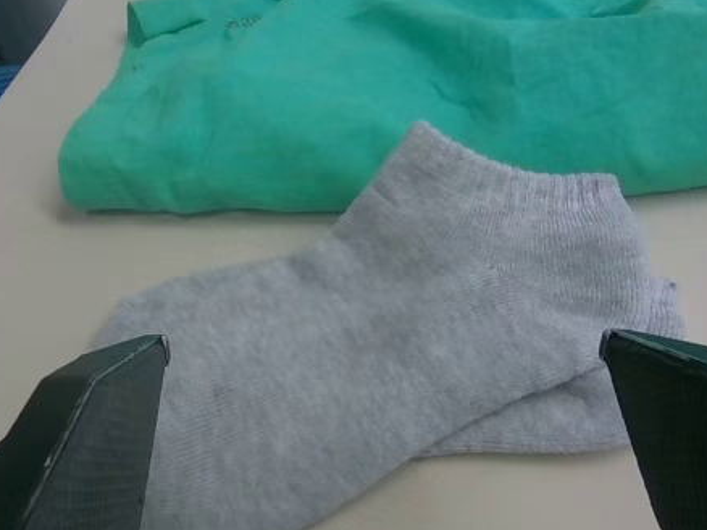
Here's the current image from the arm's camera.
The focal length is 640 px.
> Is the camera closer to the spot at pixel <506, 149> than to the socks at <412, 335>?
no
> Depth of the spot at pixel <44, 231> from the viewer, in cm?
The spot at pixel <44, 231> sits about 24.1 centimeters away.
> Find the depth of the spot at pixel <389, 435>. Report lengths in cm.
About 15.0 centimeters from the camera.
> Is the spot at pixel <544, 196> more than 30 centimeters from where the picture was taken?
no
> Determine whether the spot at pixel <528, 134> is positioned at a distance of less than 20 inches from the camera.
yes
